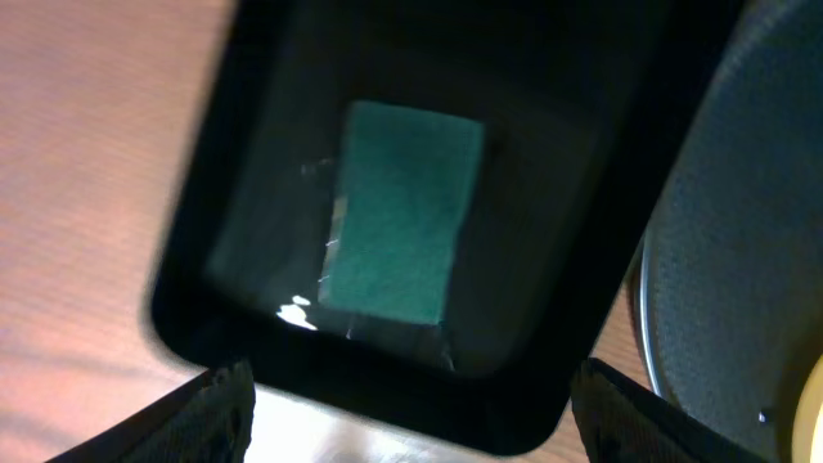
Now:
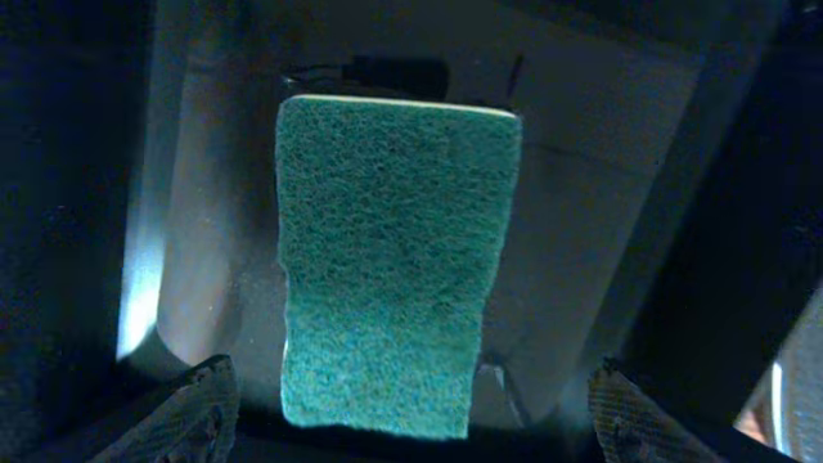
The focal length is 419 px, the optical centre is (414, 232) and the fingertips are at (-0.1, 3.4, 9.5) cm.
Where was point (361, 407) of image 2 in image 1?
[374, 297]
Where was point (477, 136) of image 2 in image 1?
[459, 132]
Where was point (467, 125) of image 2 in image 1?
[454, 125]
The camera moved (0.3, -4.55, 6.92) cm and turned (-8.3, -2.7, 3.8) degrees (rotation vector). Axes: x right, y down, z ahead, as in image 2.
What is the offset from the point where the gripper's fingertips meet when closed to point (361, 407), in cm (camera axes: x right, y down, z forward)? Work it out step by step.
Match in image 1: (374, 297)
Lens distortion: small
Corrected for the turn = (374, 297) rotated by (8.3, 2.7, -3.8) degrees = (397, 238)
Disparity in y = 238 - 407 = -169 px
Pixels from centre = 238 - 232 = 6 px
Depth = (focal length × move down - pixels from centre × move ahead) / disparity = (419 × (-4.55) - 6 × 6.92) / (-169) = (-1906.45 - 41.52) / (-169) = -1947.97 / (-169) = 11.5 cm
Right of the camera = (x - centre x) × depth / focal length = (361 - 414) × 11.5 / 419 = -1.5 cm
Down from the camera = (y - centre y) × depth / focal length = (407 - 232) × 11.5 / 419 = 4.8 cm
From the fingertips = (right, down, depth) - fingertips = (-1.5, 4.8, 11.5) - (-0.1, 3.4, 9.5) = (-1.4, 1.4, 2.0) cm
If I closed now, would that point be between the fingertips? no
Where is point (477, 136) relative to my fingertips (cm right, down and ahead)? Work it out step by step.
Match in image 1: (459, 132)
Lens distortion: small
Corrected for the turn = (459, 132) rotated by (8.3, 2.7, -3.8) degrees = (473, 61)
Disparity in y = 61 - 136 = -75 px
Pixels from centre = 61 - 232 = -171 px
Depth = (focal length × move down - pixels from centre × move ahead) / disparity = (419 × (-4.55) - (-171) × 6.92) / (-75) = (-1906.45 - (-1183.32)) / (-75) = -723.13 / (-75) = 9.6 cm
Right of the camera = (x - centre x) × depth / focal length = (477 - 414) × 9.6 / 419 = 1.4 cm
Down from the camera = (y - centre y) × depth / focal length = (136 - 232) × 9.6 / 419 = -2.2 cm
From the fingertips = (right, down, depth) - fingertips = (1.4, -2.2, 9.6) - (-0.1, 3.4, 9.5) = (1.5, -5.6, 0.1) cm
If I closed now, would that point be between the fingertips? no
